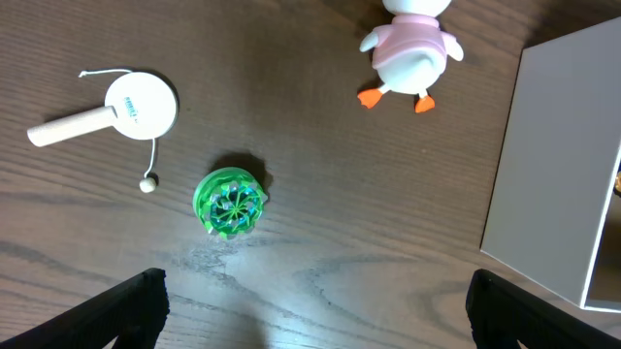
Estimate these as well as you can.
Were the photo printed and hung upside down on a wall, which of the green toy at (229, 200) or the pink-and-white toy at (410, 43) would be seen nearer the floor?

the pink-and-white toy

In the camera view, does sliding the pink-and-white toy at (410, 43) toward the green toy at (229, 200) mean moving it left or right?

left

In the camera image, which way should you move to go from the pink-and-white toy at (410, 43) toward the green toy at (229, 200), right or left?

left

